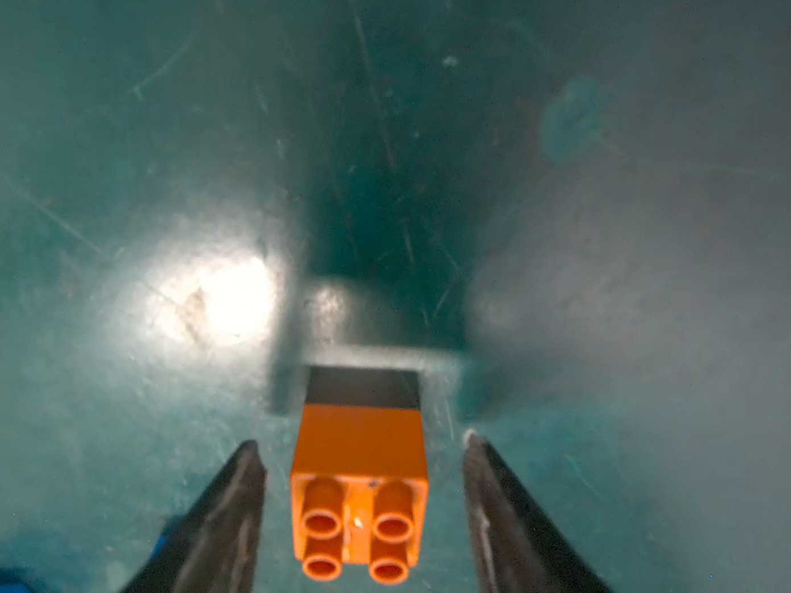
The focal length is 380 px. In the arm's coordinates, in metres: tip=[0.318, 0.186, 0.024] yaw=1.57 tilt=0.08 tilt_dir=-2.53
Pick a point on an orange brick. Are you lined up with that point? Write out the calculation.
Orange brick: at (357, 461)
Spot straight below the gripper: (350, 467)
Gap right in the picture ≈ 0.001 m
Gap up in the picture ≈ 0.007 m
Picture right, in the arm's axes = (cos(yaw), sin(yaw)) = (cos(1.57), sin(1.57)) = (0.001, 1.000)
Picture up, in the arm's axes = (-sin(yaw), cos(yaw)) = (-1.000, 0.001)
Move = gap right × picture right + gap up × picture up = 0.001 × (0.001, 1.000) + 0.007 × (-1.000, 0.001) = (-0.007, 0.001) m
Target = tip + move = (0.318, 0.186) + (-0.007, 0.001) = (0.311, 0.187) m
Distance to move = √((-0.007)² + 0.001²) = 0.007 m
Lined up (within 0.02 m)? 0.007 < 0.02, so yes
